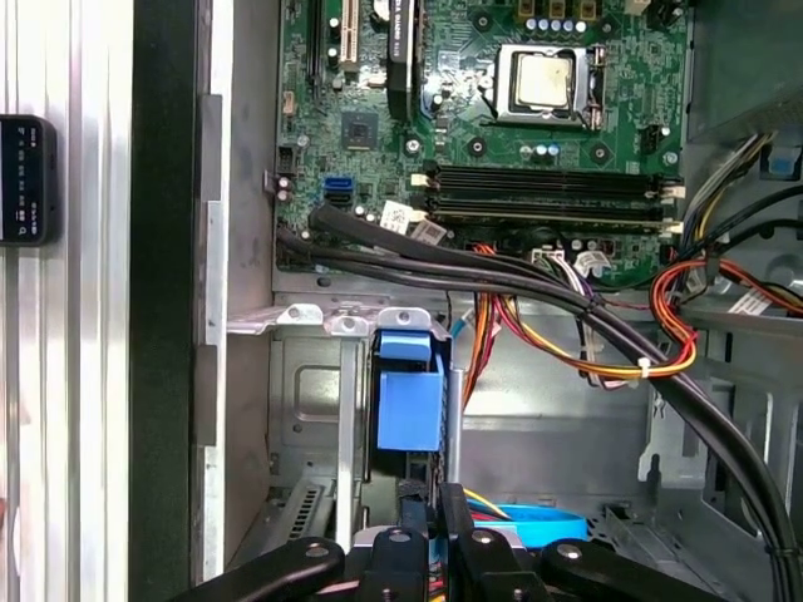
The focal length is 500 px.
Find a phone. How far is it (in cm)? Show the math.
Pixel: (29, 182)
Edge pixels: (29, 116), (29, 246)
Span in the image = 246 - 116 = 130 px
Real span ≈ 7.9 cm
Depth = focal length × real span / span in the image = 500 × 7.9 / 130 = 30.4 cm
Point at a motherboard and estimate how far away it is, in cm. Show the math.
Pixel: (515, 126)
Edge pixels: (278, 133), (680, 143)
Span in the image = √((680 - 278)² + (143 - 133)²) = 402 px
Real span ≈ 24.5 cm
Depth = focal length × real span / span in the image = 500 × 24.5 / 402 = 30.5 cm
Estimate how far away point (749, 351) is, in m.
0.237
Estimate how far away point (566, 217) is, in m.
0.269
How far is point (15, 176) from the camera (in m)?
0.301
